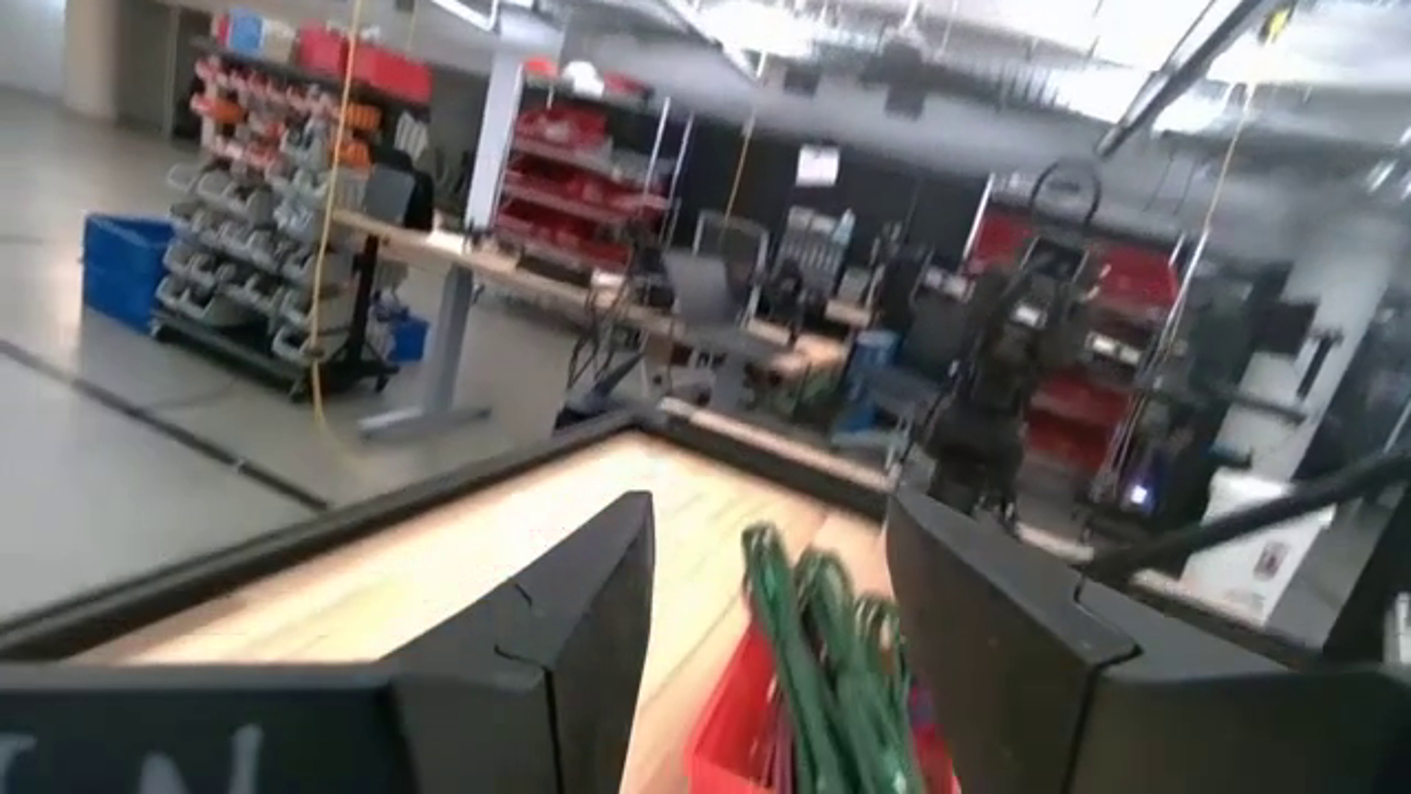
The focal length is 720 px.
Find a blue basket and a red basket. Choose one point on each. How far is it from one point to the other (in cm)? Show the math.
Blue basket: at (124, 241), depth ≈ 314.4 cm
Red basket: at (733, 737), depth ≈ 32.7 cm
Gap in the image plane ≈ 276.3 cm
Depth gap = 314.4 − 32.7 = 281.7 cm
Distance = √(gap in the image plane² + depth gap²) = √(276.3² + 281.7²) = 394.6 cm
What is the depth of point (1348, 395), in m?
3.539
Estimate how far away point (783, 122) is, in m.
4.950
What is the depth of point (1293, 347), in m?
3.515
